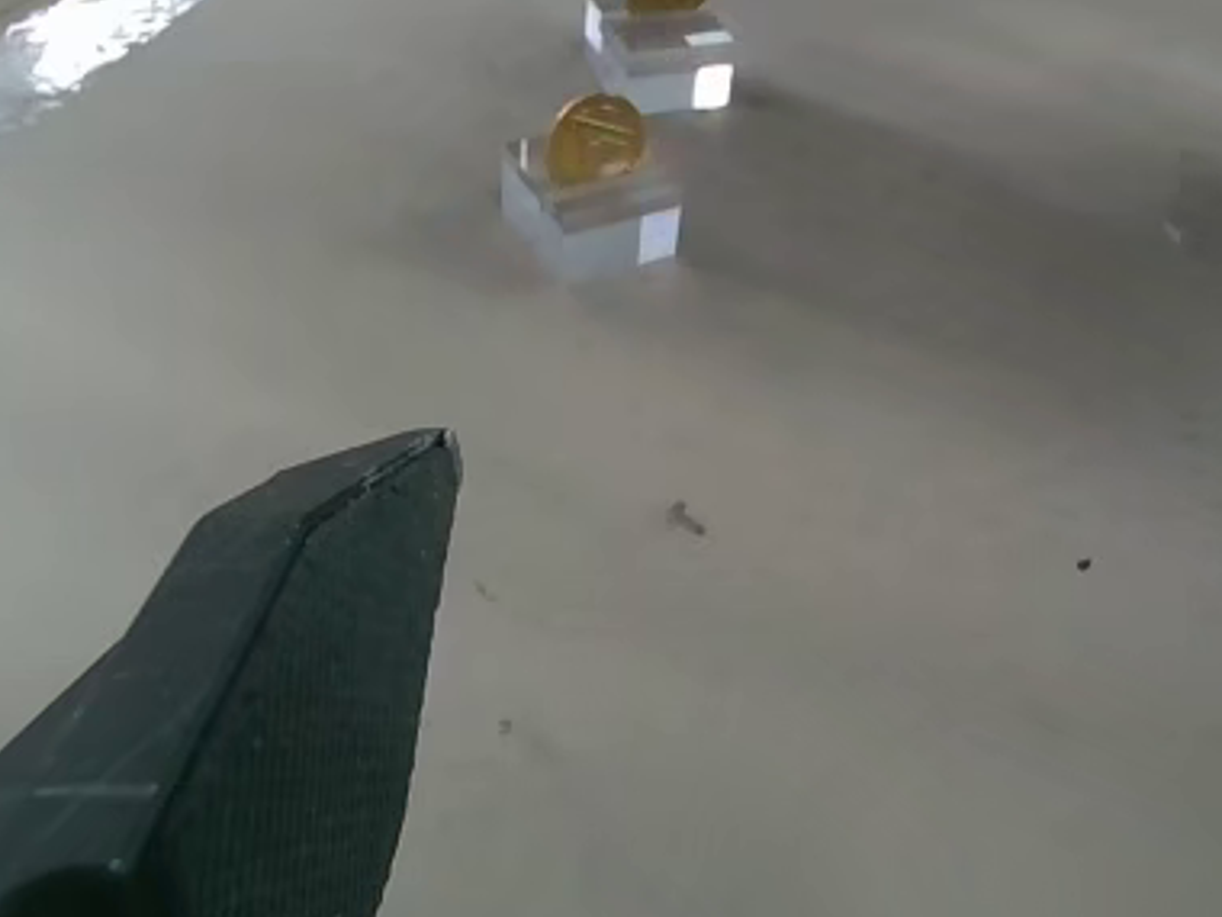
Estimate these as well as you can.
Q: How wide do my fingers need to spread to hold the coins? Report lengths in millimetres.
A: ~20 mm
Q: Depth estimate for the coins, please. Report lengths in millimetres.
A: ~262 mm
